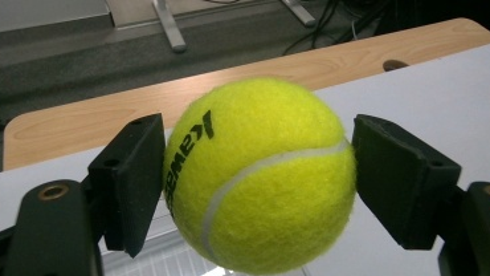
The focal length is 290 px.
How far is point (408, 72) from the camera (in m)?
0.42
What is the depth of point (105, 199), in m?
0.07
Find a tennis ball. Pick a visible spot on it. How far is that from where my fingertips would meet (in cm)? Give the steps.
Where the fingertips would meet: at (252, 146), depth ≈ 10.8 cm
Tennis ball: at (260, 158), depth ≈ 6.6 cm
Ahead = object depth - fingertip depth = 6.6 - 10.8 = -4.2 cm
Right of the fingertips ≈ 0.0 cm
Down from the fingertips ≈ 0.4 cm
Straight-line distance = √(ahead² + right² + down²) = √((-4.2)² + 0.0² + 0.4²) = 4.2 cm
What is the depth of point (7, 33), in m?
1.46
